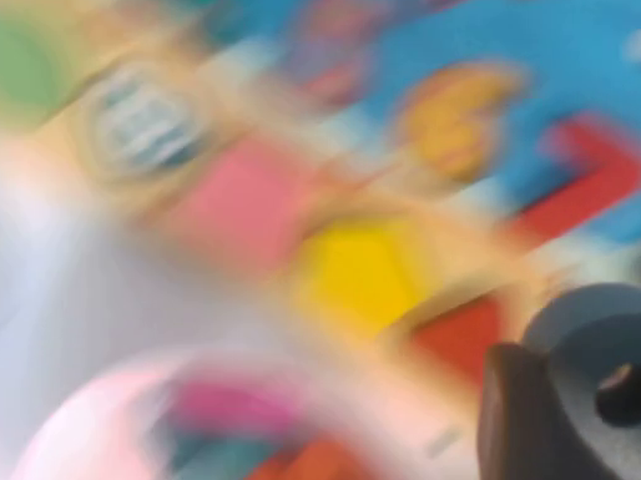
[request] How far away from the viewer does pixel (467, 171) sit? Answer in a sentence.
[reply] Measured from the camera, pixel (467, 171) is 208 millimeters away.
[request] Pixel (187, 97) — depth? Answer in a sentence.
[reply] From the lens, pixel (187, 97) is about 224 millimeters away.
[request] Tell me if pixel (141, 453) is beyond 330 millimeters from the camera.
[reply] No.
[request] Compute the norm of the vector from pixel (208, 382) to pixel (291, 80). Answer in a sentence.
[reply] The direct distance between pixel (208, 382) and pixel (291, 80) works out to 96 millimeters.
